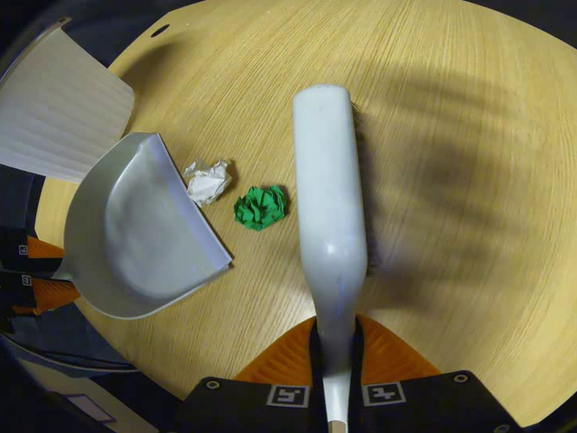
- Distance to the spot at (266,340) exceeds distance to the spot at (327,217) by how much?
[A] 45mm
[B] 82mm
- B
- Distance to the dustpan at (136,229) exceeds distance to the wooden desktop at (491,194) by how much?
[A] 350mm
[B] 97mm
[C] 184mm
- B
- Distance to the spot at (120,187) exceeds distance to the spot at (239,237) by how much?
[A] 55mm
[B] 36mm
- A
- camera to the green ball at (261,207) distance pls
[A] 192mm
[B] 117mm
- A
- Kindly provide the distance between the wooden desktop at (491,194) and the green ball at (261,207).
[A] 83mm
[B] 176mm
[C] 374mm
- B
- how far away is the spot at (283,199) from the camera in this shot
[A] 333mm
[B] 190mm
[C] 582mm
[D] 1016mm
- B
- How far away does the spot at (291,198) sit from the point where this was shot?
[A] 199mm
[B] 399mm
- A
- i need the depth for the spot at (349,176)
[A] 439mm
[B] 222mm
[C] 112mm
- C
